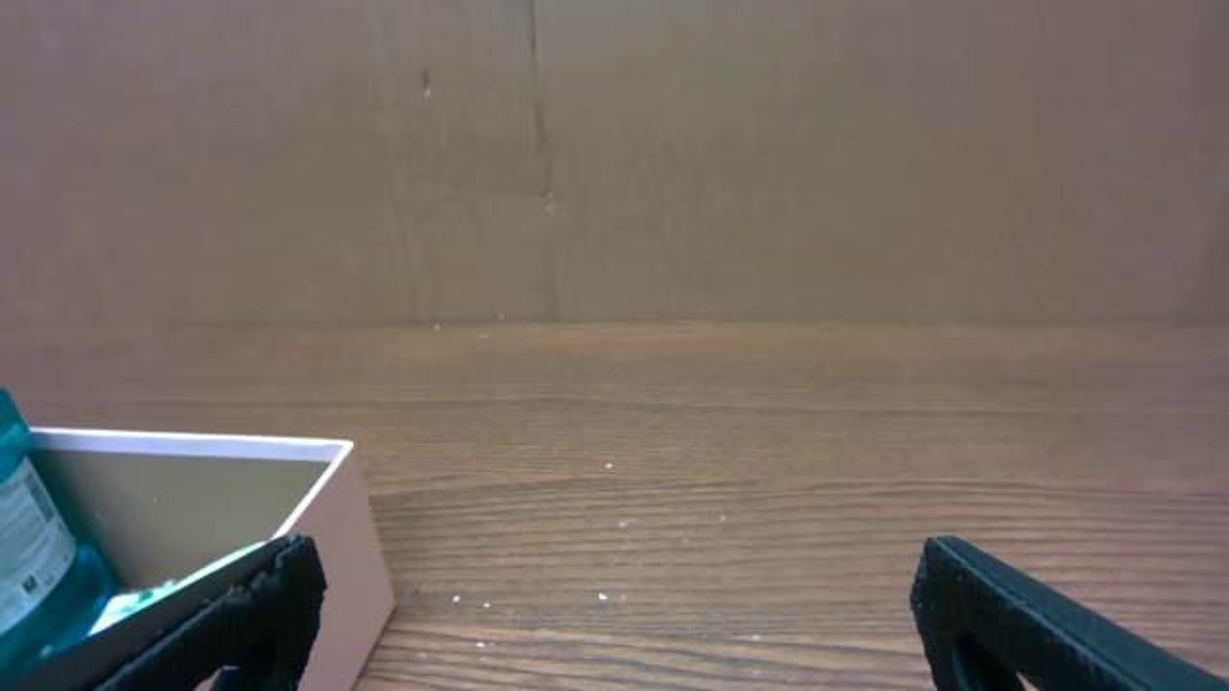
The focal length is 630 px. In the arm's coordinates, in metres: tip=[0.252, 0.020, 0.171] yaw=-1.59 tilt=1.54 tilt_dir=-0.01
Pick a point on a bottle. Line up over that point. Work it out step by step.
Bottle: at (58, 584)
Spot straight below the gripper: below the image
Gap right in the image ≈ -0.262 m
Gap up in the image ≈ 0.133 m
Image right, in the arm's axes = (cos(yaw), sin(yaw)) = (cos(-1.59), sin(-1.59)) = (-0.019, -1.000)
Image up, in the arm's axes = (-sin(yaw), cos(yaw)) = (1.000, -0.019)
Move = gap right × image right + gap up × image up = -0.262 × (-0.019, -1.000) + 0.133 × (1.000, -0.019) = (0.138, 0.259) m
Goal = tip + move = (0.252, 0.020) + (0.138, 0.259) = (0.390, 0.279) m
Length of the move = √(0.138² + 0.259²) = 0.293 m
Lined up already (within 0.02 m)? 0.293 ≥ 0.02, so no
